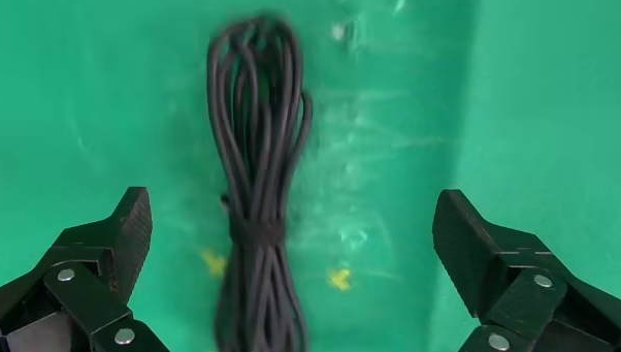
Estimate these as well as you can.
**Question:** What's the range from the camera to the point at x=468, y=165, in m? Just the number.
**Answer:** 0.210

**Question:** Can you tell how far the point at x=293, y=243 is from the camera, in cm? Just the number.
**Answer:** 22.2

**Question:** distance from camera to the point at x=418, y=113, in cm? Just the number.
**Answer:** 20.5

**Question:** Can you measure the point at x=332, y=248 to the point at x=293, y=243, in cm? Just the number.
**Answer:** 1.9

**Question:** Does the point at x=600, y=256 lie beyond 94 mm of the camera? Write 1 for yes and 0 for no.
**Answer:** 1

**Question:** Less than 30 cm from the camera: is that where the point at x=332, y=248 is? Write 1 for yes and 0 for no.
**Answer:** 1

